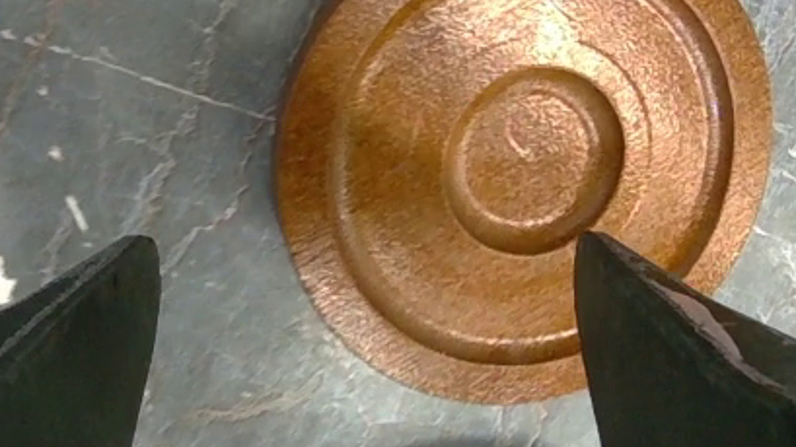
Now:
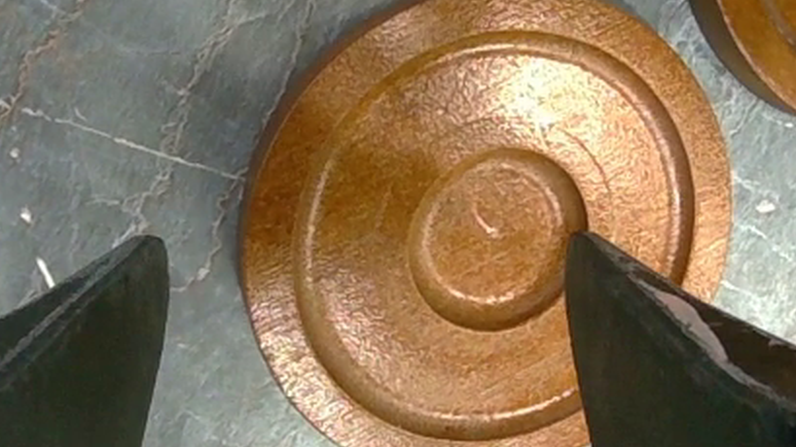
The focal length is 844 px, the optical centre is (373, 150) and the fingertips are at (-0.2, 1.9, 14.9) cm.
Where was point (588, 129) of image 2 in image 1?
[619, 44]
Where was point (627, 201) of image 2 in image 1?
[663, 117]
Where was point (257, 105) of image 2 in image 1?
[283, 44]
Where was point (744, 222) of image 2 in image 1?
[776, 166]
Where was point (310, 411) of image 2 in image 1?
[354, 341]
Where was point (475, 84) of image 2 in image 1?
[501, 4]
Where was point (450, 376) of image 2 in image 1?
[492, 301]
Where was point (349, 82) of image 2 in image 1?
[372, 9]
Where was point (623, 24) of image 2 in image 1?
out of view
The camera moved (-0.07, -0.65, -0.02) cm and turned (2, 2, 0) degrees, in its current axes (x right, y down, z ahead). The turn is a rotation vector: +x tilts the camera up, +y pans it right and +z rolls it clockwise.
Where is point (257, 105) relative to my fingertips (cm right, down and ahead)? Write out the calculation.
In image 1: (283, 44)
Lens distortion: small
Without the rotation = (283, 44) rotated by (-2, -2, 0) degrees = (253, 73)
Parallax in y = 73 - 105 = -32 px
Pixels from centre = 73 - 150 = -77 px
Depth = (focal length * move down - pixels from centre * move ahead) / parallax = (844 * (-0.65) - (-77) * (-0.02)) / (-32) = (-548.6 - 1.54) / (-32) = -550.14 / (-32) = 17.2 cm
Right of the camera = (x - centre x) * depth / focal length = (257 - 373) * 17.2 / 844 = -2.4 cm
Down from the camera = (y - centre y) * depth / focal length = (105 - 150) * 17.2 / 844 = -0.9 cm
Offset = (right, down, depth) - fingertips = (-2.4, -0.9, 17.2) - (-0.2, 1.9, 14.9) = (-2.2, -2.8, 2.3) cm
Between the fingers? no
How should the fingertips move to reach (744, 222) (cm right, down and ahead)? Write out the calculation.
In image 1: (776, 166)
Lens distortion: small
Without the rotation = (776, 166) rotated by (-2, -2, 0) degrees = (741, 195)
Parallax in y = 195 - 222 = -27 px
Pixels from centre = 195 - 150 = 45 px
Depth = (focal length * move down - pixels from centre * move ahead) / parallax = (844 * (-0.65) - 45 * (-0.02)) / (-27) = (-548.6 - (-0.9)) / (-27) = -547.7 / (-27) = 20.3 cm
Right of the camera = (x - centre x) * depth / focal length = (744 - 373) * 20.3 / 844 = 8.9 cm
Down from the camera = (y - centre y) * depth / focal length = (222 - 150) * 20.3 / 844 = 1.7 cm
Offset = (right, down, depth) - fingertips = (8.9, 1.7, 20.3) - (-0.2, 1.9, 14.9) = (9.1, -0.2, 5.4) cm
Between the fingers? no
